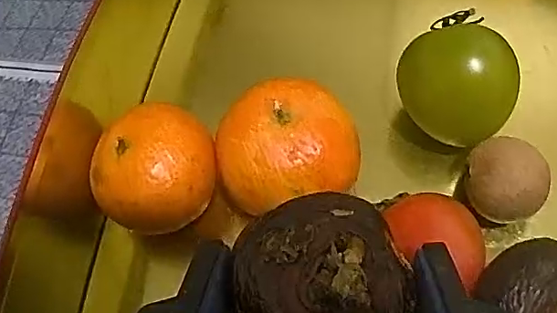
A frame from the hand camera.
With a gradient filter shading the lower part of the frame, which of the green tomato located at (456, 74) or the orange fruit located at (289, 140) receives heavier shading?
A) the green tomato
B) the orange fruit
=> B) the orange fruit
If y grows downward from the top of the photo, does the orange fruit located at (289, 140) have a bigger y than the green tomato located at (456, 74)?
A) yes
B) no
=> A) yes
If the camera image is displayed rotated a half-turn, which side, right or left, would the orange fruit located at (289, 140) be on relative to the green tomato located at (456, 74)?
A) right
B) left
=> A) right
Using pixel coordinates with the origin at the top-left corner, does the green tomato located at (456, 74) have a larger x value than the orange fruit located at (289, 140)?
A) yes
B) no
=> A) yes
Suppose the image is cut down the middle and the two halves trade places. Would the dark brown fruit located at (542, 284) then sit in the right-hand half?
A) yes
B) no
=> B) no
